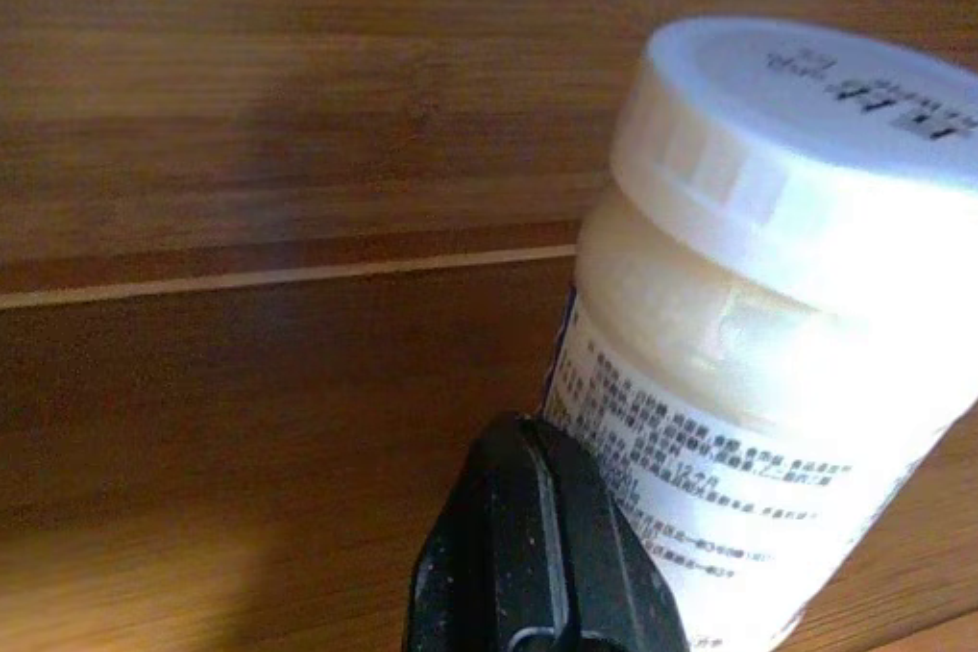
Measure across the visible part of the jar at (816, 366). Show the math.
Real span ≈ 4.9 cm
Endpoints: (575, 273), (953, 419)
Apparent span = sqrt((953 - 575)^2 + (419 - 273)^2) = 405 px
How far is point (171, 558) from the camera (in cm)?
14.3
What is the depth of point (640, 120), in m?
0.085
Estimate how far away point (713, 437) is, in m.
0.089
